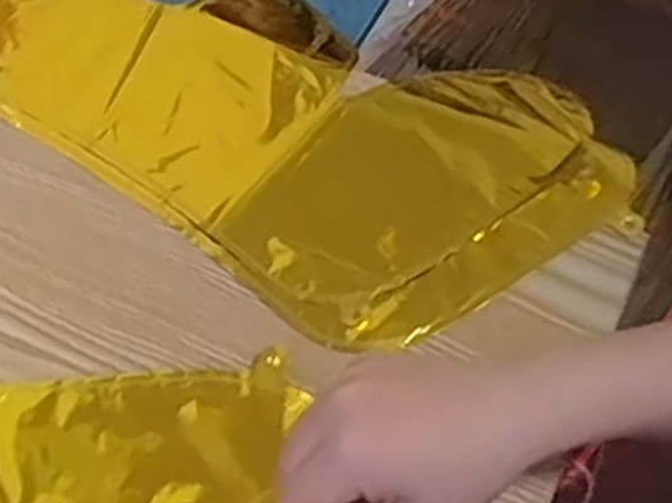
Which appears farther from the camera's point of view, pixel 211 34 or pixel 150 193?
pixel 211 34

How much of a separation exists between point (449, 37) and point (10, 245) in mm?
549

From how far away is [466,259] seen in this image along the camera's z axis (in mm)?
511

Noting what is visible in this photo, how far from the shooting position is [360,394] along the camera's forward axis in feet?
1.23

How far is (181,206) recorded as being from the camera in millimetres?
526

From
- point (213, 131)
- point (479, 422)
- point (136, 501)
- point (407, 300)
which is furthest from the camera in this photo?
point (213, 131)

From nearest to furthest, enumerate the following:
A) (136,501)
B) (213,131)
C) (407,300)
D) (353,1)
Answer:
(136,501) → (407,300) → (213,131) → (353,1)

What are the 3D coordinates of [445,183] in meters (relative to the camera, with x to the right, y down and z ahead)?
(0.062, -0.039, 0.538)

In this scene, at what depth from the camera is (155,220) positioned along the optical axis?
521 mm

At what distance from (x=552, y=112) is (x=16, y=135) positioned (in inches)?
12.89

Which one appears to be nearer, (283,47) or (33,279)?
(33,279)

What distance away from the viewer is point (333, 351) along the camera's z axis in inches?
18.99

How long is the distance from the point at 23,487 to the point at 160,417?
71 mm

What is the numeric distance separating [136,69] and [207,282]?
0.16 metres

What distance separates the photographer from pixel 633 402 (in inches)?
15.79

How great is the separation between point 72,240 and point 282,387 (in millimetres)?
150

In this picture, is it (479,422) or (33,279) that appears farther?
(33,279)

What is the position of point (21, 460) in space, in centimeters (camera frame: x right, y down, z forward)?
(-15.1, 10.0, 44.4)

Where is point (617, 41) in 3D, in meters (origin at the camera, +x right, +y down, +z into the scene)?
(0.293, -0.220, 0.988)

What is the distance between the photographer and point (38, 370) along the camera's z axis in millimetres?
474

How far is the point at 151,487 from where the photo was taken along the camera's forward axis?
0.44 metres

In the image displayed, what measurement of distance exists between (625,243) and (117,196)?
0.928 feet

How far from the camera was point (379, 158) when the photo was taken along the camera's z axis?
548mm
